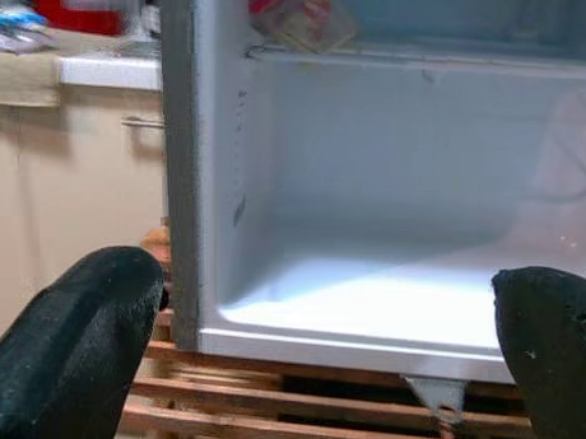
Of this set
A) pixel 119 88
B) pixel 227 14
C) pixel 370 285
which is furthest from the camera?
pixel 119 88

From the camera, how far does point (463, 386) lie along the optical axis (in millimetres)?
375

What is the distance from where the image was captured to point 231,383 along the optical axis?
15.50 inches

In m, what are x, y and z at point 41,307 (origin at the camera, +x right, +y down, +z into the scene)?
(-0.035, 0.012, 0.070)

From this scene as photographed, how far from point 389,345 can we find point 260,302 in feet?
0.351

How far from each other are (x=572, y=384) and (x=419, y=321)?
0.336 m

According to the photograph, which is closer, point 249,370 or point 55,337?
point 55,337

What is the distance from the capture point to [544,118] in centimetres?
49.5

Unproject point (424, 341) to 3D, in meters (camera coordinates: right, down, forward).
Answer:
(0.096, 0.089, 0.374)

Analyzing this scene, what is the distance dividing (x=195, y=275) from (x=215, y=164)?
81 millimetres

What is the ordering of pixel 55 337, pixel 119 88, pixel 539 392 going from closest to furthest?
1. pixel 55 337
2. pixel 539 392
3. pixel 119 88

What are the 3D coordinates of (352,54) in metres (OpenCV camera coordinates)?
(0.046, -0.130, 0.408)

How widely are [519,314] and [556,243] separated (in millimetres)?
489

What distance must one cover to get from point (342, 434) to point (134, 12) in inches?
42.87

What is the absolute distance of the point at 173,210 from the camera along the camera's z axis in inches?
13.25

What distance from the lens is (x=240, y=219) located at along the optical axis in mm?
426

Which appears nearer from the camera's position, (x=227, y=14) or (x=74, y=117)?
(x=227, y=14)

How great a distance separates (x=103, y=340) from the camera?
0.074m

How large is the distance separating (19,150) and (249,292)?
569mm

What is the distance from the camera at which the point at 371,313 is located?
41.2cm

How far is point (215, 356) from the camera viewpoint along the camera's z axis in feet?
1.290

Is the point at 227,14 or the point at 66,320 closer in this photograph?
the point at 66,320

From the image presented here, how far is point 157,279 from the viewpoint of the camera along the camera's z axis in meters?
0.099
